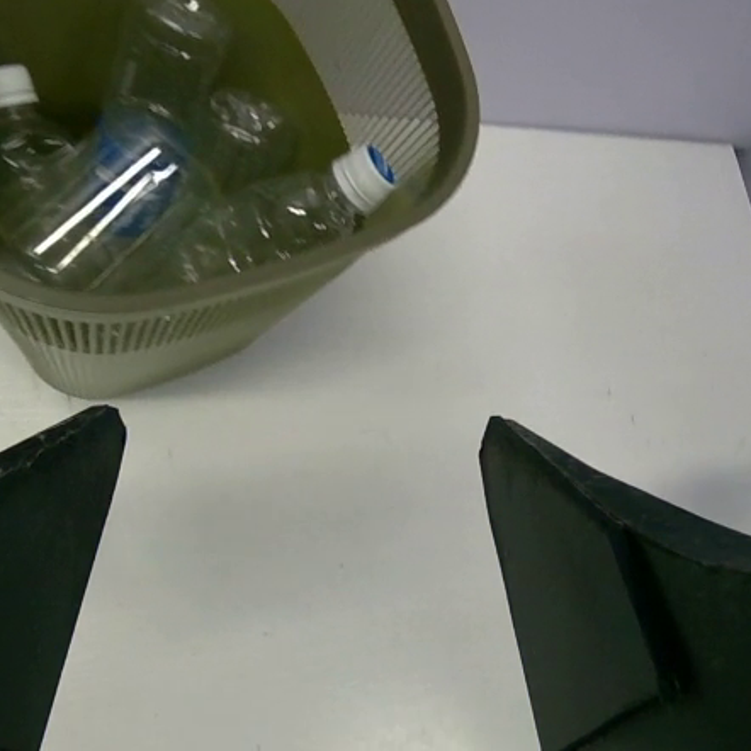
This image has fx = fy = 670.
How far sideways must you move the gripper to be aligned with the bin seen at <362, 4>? 23mm right
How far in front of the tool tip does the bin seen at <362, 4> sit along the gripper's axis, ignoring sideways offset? Approx. 282mm
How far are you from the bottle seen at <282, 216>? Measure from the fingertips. Approx. 252mm
